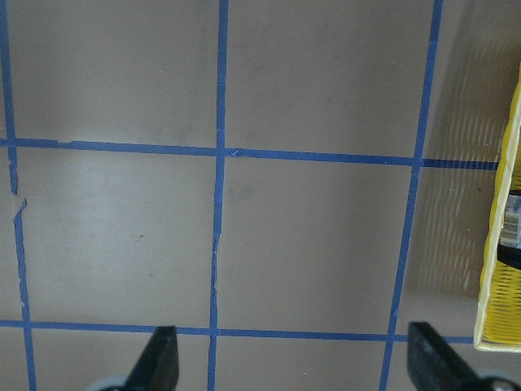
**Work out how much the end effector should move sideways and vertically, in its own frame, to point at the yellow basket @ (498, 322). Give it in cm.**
28.8 to the right; 13.8 down

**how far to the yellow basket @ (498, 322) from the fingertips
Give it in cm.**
44.3

